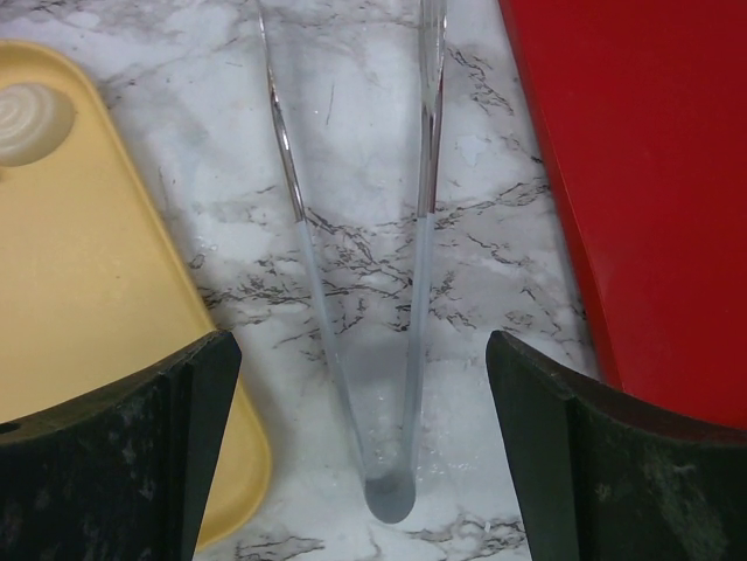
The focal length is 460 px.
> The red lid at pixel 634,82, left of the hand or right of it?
Compared with the jaws, the red lid at pixel 634,82 is off to the right.
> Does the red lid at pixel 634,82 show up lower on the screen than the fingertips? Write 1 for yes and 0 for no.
0.
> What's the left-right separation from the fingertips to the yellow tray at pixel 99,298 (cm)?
To be in line with the yellow tray at pixel 99,298, the fingertips should slide 11.3 cm left.
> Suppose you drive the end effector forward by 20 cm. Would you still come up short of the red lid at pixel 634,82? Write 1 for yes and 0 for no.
0
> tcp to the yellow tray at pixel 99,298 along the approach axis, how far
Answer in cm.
Projected onto the approach axis, the distance from the fingertips to the yellow tray at pixel 99,298 comes to 4.0 cm.
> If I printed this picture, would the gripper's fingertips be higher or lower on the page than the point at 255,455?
In the picture, the gripper's fingertips appear higher than the point at 255,455.
